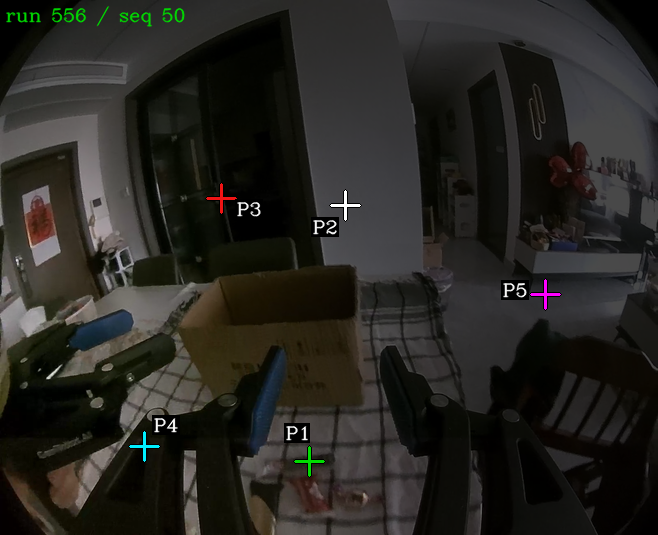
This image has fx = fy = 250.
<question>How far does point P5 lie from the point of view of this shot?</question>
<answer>Roughly 5.3 feet.</answer>
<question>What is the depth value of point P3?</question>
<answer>Roughly 5.2 feet.</answer>
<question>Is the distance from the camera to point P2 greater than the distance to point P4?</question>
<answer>Yes.</answer>
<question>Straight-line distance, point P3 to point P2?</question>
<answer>Roughly 2.9 feet.</answer>
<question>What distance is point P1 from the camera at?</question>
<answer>Roughly 0.8 feet.</answer>
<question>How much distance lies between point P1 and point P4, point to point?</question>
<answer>Roughly 0.8 feet.</answer>
